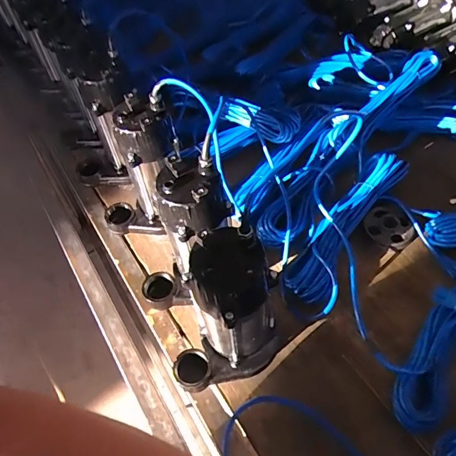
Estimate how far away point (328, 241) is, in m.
0.703
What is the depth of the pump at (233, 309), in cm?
51.5
